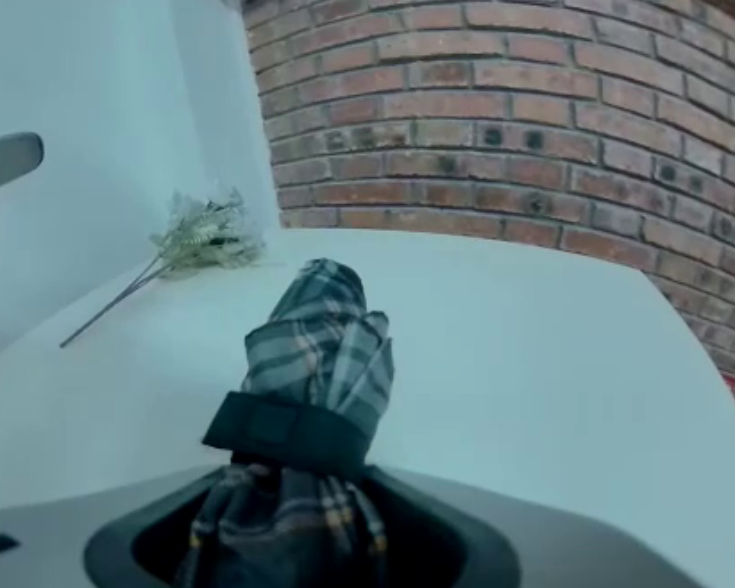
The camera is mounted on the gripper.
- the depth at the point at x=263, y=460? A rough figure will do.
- Estimated at 3 inches.
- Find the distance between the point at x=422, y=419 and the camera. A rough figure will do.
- I'd estimate 6 inches.
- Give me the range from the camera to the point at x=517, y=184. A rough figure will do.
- I'd say 21 inches.
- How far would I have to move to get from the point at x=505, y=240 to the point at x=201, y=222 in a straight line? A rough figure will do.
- Straight line: 23 inches.
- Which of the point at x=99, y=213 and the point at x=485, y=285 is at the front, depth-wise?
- The point at x=485, y=285, I think.
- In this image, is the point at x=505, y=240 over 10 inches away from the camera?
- yes
